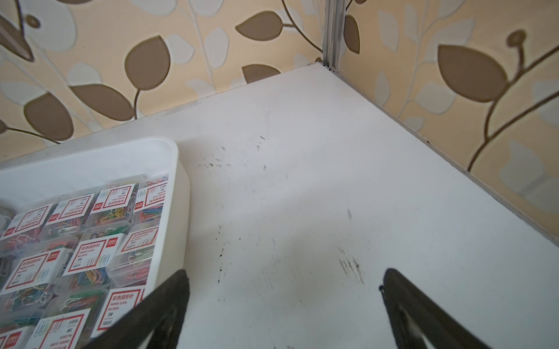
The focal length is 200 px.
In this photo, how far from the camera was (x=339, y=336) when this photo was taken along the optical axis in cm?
17.8

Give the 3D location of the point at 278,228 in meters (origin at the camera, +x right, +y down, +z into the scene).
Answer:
(-0.007, 0.068, 0.249)

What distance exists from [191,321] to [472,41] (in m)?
0.477

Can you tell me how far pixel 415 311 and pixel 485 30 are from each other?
14.03 inches

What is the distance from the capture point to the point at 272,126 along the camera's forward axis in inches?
14.96

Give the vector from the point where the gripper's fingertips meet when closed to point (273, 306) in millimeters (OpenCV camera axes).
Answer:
(-12, 77, 102)

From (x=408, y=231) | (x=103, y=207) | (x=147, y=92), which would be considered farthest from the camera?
(x=147, y=92)

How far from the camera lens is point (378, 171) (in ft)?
0.946

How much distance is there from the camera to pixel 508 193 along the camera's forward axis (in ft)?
0.947

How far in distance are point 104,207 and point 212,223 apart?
151 mm

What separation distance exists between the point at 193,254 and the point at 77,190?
0.206m

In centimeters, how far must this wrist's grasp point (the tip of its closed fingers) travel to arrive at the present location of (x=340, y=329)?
13.2

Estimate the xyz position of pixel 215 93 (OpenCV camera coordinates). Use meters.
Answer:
(-0.175, -0.186, 0.501)

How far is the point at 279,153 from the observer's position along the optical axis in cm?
33.2

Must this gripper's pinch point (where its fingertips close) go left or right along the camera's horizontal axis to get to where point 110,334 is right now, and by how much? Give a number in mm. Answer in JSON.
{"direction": "left", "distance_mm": 54}

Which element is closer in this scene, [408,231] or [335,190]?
[408,231]

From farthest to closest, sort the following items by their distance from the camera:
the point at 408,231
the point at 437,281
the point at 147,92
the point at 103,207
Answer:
the point at 147,92 > the point at 103,207 > the point at 408,231 > the point at 437,281

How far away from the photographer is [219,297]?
0.682ft

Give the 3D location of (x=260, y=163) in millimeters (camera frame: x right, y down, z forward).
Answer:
(-39, -13, 324)

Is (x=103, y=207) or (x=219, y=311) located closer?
(x=219, y=311)

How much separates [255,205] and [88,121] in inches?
17.59

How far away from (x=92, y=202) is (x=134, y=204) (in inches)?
2.49

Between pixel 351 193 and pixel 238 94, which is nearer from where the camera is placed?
pixel 351 193

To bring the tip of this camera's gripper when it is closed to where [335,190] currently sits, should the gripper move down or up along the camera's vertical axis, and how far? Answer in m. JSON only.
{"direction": "up", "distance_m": 0.025}

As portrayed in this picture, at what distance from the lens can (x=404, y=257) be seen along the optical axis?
213 millimetres

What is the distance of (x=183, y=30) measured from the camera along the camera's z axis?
39.8 cm

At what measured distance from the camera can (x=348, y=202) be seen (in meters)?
0.262
